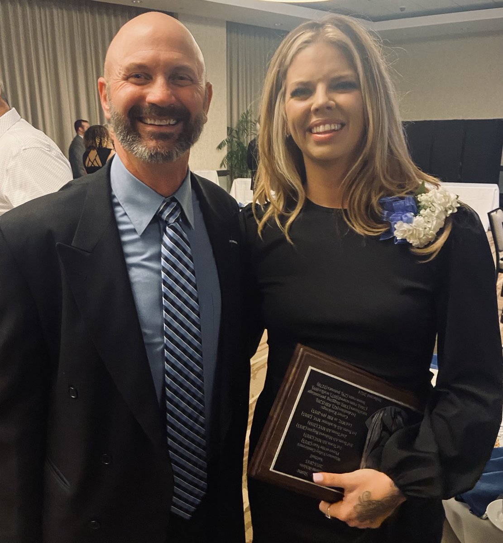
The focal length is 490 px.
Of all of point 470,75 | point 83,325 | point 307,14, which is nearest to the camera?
point 83,325

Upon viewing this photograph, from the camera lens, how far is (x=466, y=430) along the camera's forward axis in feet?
3.71

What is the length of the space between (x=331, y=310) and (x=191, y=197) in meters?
0.50

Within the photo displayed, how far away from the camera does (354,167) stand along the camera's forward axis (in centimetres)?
126

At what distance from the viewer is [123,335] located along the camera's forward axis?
3.69ft

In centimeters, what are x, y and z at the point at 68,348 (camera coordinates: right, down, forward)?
(-41, 17, 110)

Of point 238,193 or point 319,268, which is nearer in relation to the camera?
point 319,268

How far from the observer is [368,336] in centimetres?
119

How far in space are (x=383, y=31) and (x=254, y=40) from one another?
2661 millimetres

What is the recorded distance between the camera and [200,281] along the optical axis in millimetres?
1297

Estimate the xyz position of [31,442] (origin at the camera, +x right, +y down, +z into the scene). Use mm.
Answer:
(-521, 404, 1165)

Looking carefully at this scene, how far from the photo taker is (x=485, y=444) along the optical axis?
45.3 inches

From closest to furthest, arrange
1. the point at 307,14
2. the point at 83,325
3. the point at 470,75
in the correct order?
the point at 83,325
the point at 307,14
the point at 470,75

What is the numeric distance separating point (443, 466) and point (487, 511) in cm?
68

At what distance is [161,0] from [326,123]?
7.17 metres

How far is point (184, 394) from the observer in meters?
1.21

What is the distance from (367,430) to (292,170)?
0.72 metres

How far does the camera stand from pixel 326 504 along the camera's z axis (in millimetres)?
1172

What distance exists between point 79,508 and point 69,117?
749 cm

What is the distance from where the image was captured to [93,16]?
757 centimetres

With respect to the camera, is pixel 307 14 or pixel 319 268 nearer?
pixel 319 268

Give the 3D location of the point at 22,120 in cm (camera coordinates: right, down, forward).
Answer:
(-127, -84, 273)

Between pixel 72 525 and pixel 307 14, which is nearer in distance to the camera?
pixel 72 525
